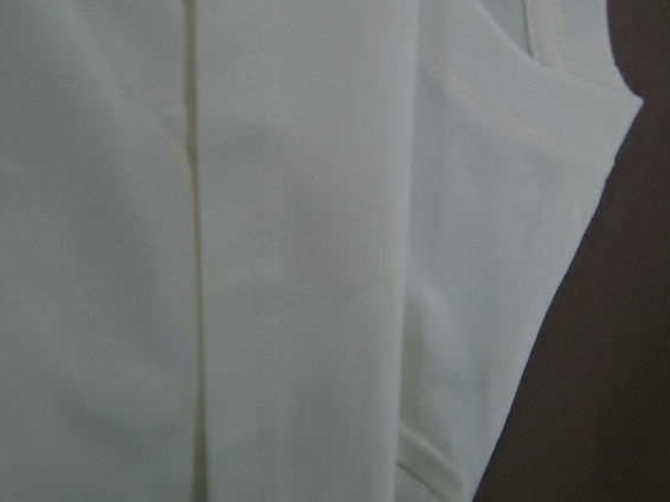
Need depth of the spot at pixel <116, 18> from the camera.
12.4 cm

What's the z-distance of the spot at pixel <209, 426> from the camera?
13.4 cm

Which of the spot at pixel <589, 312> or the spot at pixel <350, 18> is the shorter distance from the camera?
The spot at pixel <350, 18>

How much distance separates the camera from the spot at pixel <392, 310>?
14.3 cm

